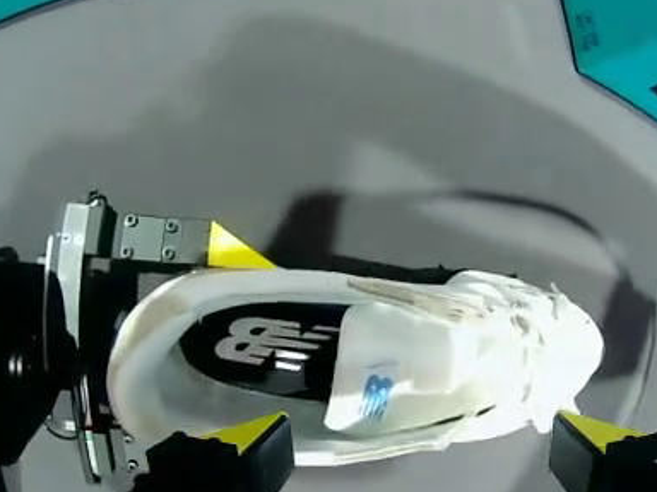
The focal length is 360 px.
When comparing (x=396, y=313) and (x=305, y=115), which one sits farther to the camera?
(x=305, y=115)

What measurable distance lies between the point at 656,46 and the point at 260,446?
39.1 cm

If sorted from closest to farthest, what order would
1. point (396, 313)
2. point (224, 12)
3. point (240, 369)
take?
point (396, 313) → point (240, 369) → point (224, 12)

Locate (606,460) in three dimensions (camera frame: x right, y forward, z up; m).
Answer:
(0.062, 0.055, -0.050)

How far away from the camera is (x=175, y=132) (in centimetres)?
21.3

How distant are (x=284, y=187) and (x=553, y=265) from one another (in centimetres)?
21.4

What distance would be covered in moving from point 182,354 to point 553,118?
1.082 feet

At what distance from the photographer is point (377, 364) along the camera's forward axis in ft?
0.437

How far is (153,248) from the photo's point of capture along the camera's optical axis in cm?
15.4

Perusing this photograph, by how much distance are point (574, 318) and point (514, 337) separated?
0.227 feet

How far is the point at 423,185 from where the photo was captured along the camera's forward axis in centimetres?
23.7

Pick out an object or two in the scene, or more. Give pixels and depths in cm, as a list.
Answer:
- dark insole (269, 347): 17.1 cm
- tongue (382, 395): 13.3 cm

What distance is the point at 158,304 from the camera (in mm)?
116

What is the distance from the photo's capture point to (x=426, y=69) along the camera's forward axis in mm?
245

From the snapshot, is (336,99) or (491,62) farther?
(491,62)

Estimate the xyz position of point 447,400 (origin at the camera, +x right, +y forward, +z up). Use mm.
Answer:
(49, 139, -66)

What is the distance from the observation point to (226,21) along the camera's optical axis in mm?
223

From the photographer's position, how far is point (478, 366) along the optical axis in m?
0.142
